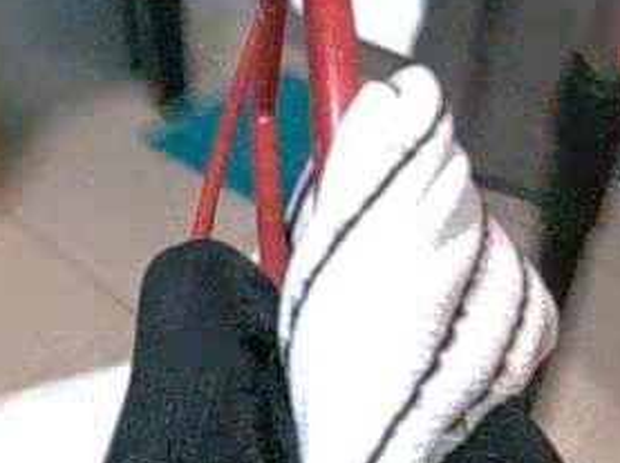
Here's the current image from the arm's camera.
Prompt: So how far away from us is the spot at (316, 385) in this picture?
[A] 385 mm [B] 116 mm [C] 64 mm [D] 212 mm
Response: C

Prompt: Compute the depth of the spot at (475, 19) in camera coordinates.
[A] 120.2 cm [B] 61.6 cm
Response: A

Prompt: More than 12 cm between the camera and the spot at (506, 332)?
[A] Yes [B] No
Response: B

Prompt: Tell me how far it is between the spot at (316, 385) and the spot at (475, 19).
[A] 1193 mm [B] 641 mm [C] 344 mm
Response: A

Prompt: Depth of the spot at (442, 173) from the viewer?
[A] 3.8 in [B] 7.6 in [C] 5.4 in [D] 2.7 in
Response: D

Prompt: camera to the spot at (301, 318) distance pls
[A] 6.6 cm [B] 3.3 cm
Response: A

